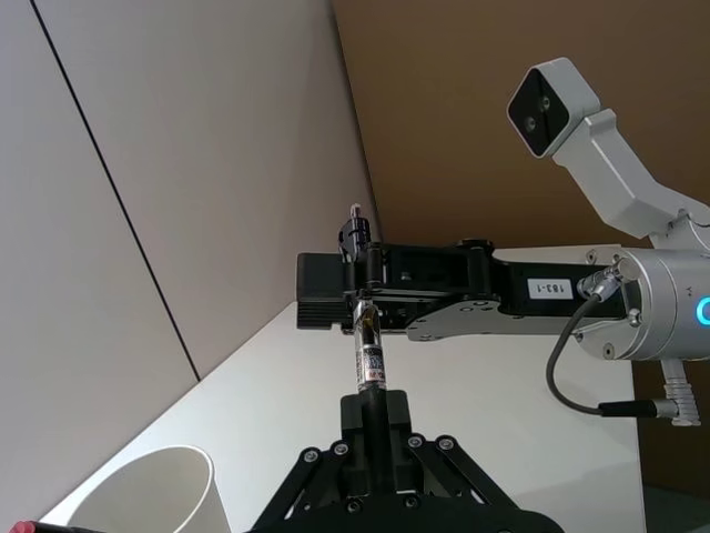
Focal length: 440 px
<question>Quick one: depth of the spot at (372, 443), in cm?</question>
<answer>15.3 cm</answer>
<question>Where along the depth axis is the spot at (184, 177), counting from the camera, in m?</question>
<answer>0.581 m</answer>
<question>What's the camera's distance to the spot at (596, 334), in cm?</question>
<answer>22.4 cm</answer>
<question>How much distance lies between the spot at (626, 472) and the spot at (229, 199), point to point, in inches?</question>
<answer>22.4 in</answer>
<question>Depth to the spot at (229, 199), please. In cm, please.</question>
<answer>65.0 cm</answer>
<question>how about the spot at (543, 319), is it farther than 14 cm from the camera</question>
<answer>yes</answer>
